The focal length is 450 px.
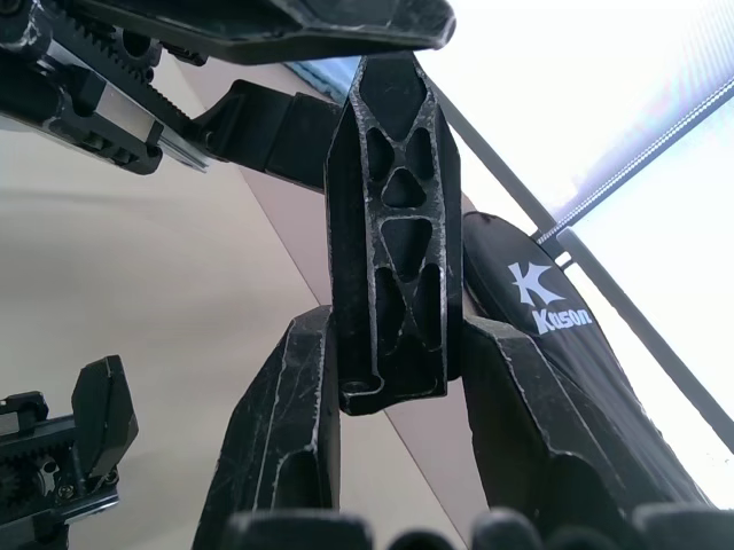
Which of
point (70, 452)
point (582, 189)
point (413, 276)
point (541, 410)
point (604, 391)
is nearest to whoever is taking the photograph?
point (541, 410)

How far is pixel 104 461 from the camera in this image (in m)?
0.12

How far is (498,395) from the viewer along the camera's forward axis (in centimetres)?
7.3

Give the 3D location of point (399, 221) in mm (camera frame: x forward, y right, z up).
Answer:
(88, 6, 10)

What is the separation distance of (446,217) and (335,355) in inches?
1.35

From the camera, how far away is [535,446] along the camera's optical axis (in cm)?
6.2

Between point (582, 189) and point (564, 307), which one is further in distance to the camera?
point (582, 189)

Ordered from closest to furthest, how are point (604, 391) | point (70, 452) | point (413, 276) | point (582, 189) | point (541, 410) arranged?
point (541, 410) → point (413, 276) → point (70, 452) → point (604, 391) → point (582, 189)

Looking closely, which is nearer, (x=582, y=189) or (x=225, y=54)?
(x=225, y=54)

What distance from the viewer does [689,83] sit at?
2.284ft

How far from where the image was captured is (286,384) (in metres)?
0.07

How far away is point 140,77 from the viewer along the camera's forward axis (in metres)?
0.11

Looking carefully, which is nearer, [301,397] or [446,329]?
[301,397]

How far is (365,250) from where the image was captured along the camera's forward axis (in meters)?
0.09

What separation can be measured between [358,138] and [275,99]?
0.07 metres

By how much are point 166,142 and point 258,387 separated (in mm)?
91

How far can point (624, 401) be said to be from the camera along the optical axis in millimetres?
511

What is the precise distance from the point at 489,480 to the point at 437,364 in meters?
0.02

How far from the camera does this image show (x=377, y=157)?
0.09 m

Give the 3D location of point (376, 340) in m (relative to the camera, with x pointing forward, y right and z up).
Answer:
(0.089, 0.001, -0.013)

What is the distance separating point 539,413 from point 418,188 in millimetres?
46

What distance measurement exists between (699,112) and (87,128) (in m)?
0.84

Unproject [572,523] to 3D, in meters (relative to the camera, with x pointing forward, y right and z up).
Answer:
(0.059, 0.027, -0.033)
